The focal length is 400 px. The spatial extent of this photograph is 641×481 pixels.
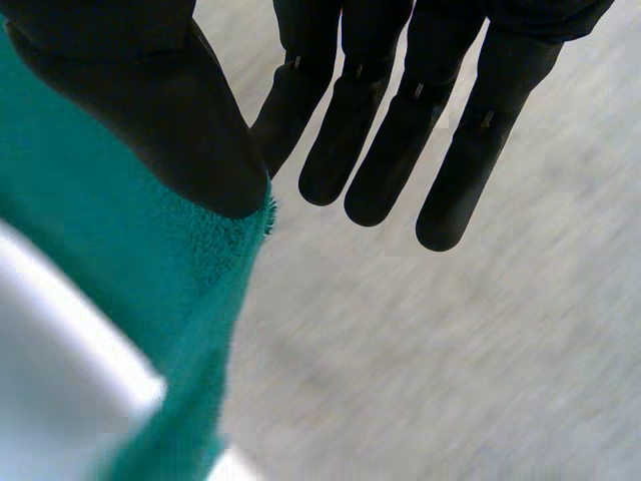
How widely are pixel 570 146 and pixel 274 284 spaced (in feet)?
1.522

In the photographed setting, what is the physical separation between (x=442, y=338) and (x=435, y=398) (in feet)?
0.269

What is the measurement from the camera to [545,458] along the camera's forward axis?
516 mm

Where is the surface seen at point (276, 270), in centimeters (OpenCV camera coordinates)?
(-5.8, 4.8, 57.8)

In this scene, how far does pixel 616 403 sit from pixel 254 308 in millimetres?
502

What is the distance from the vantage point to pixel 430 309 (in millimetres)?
549

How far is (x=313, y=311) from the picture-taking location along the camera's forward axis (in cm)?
56.6

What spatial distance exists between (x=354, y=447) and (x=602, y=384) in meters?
0.342

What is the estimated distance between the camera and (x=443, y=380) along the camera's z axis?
539mm

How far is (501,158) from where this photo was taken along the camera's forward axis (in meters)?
0.561

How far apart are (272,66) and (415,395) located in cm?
52.7

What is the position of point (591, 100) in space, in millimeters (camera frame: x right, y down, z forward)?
(391, -195, 557)

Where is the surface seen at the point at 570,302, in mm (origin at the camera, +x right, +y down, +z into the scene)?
(345, 88, 532)

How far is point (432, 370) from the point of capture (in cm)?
54.1

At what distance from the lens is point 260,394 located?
1.848 feet

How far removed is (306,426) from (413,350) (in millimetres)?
183

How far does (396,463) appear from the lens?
0.535m

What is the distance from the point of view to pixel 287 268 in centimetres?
57.6
